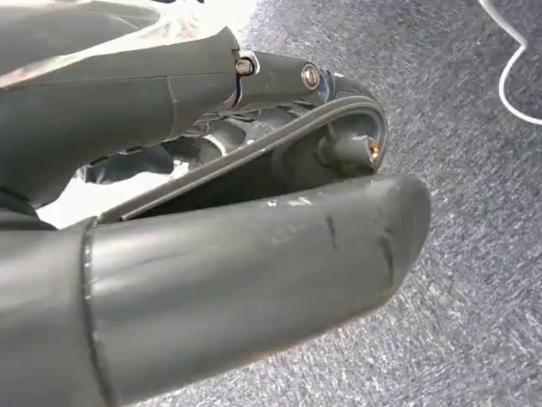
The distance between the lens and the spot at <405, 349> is 582 mm.
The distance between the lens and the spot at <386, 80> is 773 mm.
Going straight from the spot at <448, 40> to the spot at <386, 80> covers 139 mm.
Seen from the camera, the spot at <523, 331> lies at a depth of 485 mm.
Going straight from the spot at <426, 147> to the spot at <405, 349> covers 365 mm.
